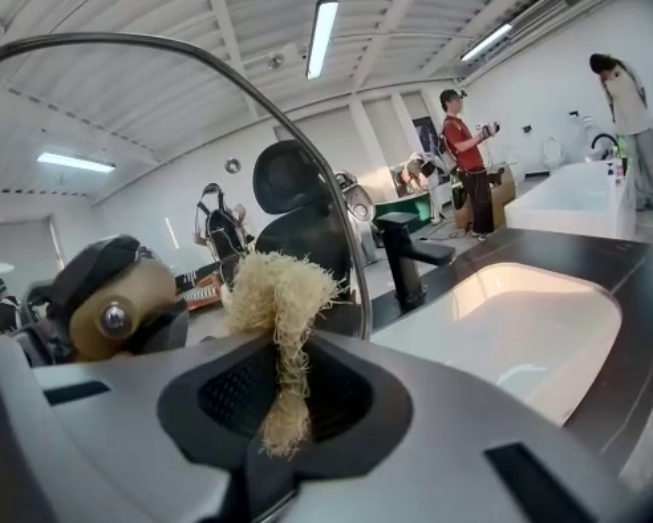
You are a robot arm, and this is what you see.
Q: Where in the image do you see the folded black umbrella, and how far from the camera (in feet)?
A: I don't see the folded black umbrella anywhere in the frame.
Q: Which is nearest the camera out of the point at x=263, y=77 and the point at x=385, y=141? Tell me briefly.
A: The point at x=263, y=77 is the nearer one.
Q: Locate a straw-coloured fibre scrubber with one point.
A: x=275, y=307
Q: Could you estimate how far the point at x=251, y=61 is from the camera? Give it in feet. Tell me briefly.
A: It's 4.4ft away.
